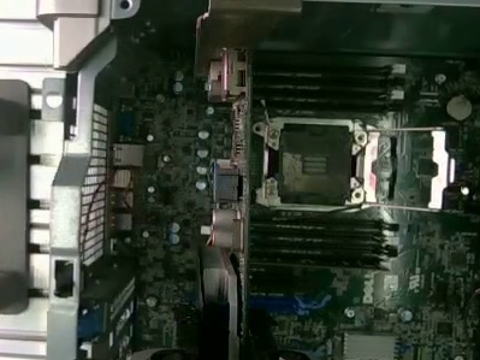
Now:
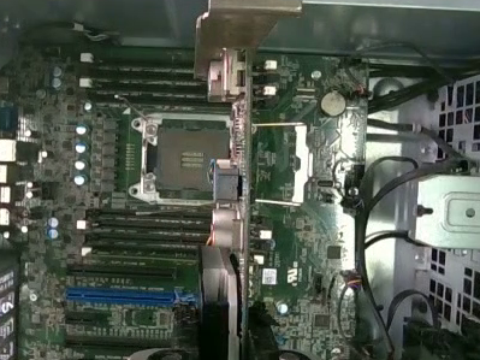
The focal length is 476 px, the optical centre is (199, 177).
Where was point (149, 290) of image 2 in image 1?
[269, 296]
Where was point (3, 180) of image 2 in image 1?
[125, 184]
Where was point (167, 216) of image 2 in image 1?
[288, 221]
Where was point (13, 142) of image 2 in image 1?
[138, 147]
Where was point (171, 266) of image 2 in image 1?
[291, 272]
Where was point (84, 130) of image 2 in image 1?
[207, 135]
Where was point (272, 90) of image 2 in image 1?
[400, 95]
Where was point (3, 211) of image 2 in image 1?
[124, 216]
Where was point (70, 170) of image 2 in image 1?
[189, 174]
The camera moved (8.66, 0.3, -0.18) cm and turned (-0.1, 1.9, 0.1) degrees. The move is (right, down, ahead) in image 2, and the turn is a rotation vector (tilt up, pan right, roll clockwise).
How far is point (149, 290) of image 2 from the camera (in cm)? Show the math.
Same point in image 1: (269, 296)
Lens distortion: small
Corrected for the turn = (269, 296) rotated by (0.1, -1.9, -0.1) degrees = (253, 294)
Parallax in x = 253 - 149 = 104 px
Pixels from centre = 253 - 199 = 54 px
Depth = (focal length * move right - pixels from centre * move ahead) / parallax = (476 * 8.66 - 54 * (-0.18)) / 104 = (4122.16 - (-9.72)) / 104 = 4131.88 / 104 = 39.7 cm
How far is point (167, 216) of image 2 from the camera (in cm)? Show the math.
Same point in image 1: (288, 221)
Lens distortion: small
Corrected for the turn = (288, 221) rotated by (0.1, -1.9, -0.1) degrees = (272, 220)
Parallax in x = 272 - 167 = 105 px
Pixels from centre = 272 - 199 = 73 px
Depth = (focal length * move right - pixels from centre * move ahead) / parallax = (476 * 8.66 - 73 * (-0.18)) / 105 = (4122.16 - (-13.14)) / 105 = 4135.3 / 105 = 39.4 cm
